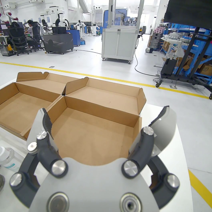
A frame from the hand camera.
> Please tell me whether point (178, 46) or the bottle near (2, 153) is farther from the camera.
Point (178, 46)
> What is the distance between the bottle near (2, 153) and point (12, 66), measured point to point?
355.7 cm
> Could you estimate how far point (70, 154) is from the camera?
29.3 cm
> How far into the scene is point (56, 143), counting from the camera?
31.4 cm
